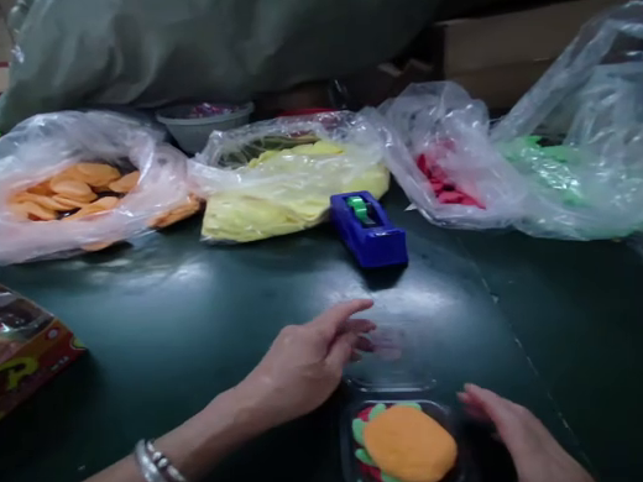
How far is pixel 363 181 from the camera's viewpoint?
639 millimetres

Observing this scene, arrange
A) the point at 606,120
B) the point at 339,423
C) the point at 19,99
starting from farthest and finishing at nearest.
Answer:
the point at 19,99 > the point at 606,120 > the point at 339,423

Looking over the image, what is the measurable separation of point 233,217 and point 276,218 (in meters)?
0.065

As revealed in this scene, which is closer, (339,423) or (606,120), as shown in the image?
(339,423)

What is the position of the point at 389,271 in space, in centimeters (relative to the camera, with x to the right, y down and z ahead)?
(8.7, 5.3, 52.0)

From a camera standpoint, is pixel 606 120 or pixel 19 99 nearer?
pixel 606 120

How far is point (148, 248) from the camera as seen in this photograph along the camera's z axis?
2.012ft

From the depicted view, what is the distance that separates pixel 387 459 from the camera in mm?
264

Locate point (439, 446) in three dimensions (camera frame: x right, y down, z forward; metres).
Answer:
(0.081, 0.189, 0.278)

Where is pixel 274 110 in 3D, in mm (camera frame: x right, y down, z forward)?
(-144, -517, 1174)

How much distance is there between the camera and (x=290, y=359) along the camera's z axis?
278mm

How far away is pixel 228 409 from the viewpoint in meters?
0.254

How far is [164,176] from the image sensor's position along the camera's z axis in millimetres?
620

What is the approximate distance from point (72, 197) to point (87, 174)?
0.273 ft

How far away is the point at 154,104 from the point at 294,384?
0.949m

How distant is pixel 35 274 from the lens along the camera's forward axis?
1.887ft

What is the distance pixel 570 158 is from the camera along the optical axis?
0.542 meters

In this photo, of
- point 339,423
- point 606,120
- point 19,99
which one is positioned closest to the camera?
point 339,423

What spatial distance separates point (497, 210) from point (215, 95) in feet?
2.466

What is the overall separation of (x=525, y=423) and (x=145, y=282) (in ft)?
1.745

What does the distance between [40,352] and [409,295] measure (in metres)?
0.386

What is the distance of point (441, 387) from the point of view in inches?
12.79
